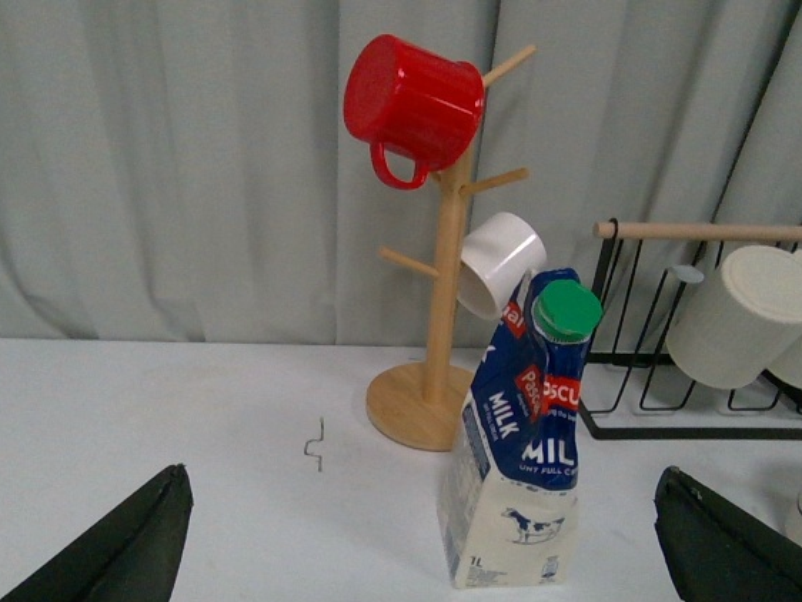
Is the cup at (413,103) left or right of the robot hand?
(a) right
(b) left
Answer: a
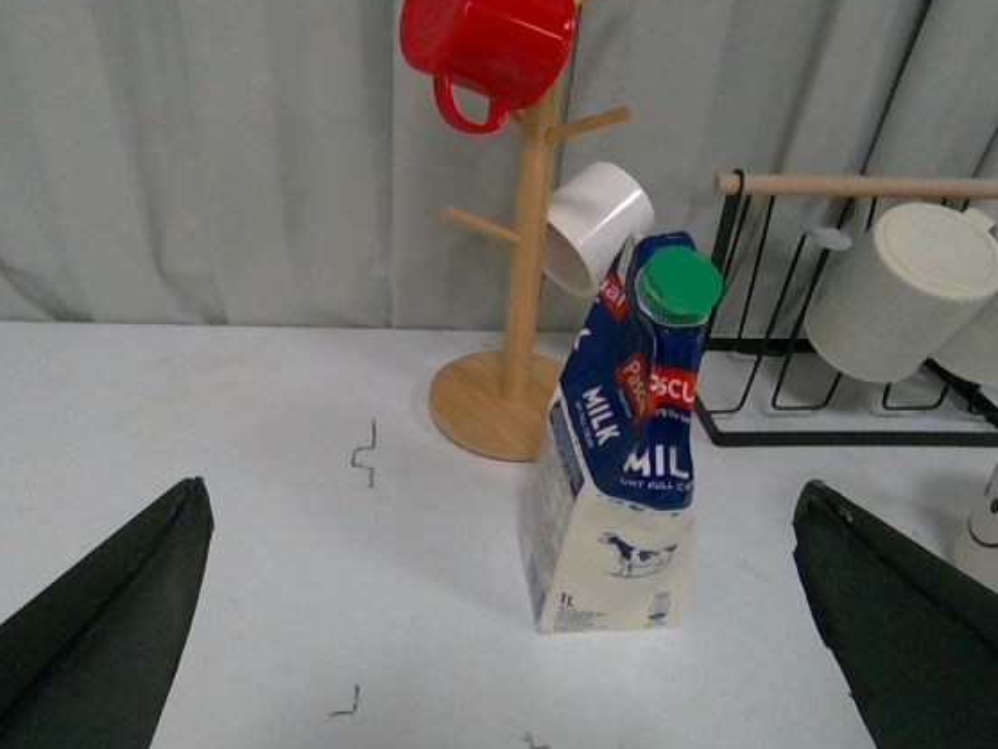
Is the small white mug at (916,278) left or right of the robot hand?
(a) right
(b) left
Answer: a
